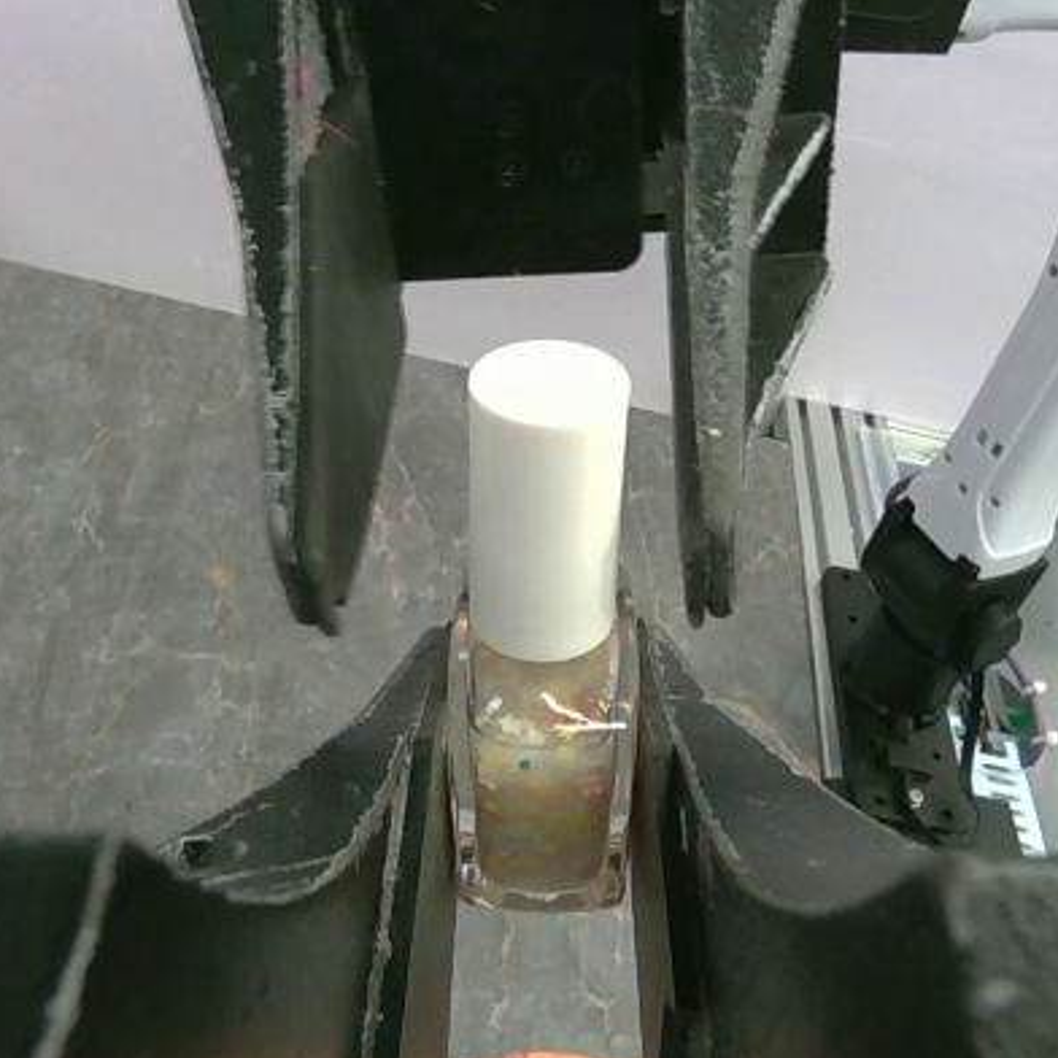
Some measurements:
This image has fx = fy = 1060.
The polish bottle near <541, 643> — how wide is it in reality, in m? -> 0.020 meters.
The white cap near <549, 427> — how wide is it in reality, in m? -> 0.015 meters.
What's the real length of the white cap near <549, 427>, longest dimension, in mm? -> 33 millimeters.
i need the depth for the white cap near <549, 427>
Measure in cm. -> 9.4 centimeters.
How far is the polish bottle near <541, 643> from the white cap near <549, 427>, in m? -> 0.026 meters.
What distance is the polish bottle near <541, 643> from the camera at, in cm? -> 10.9 centimeters.
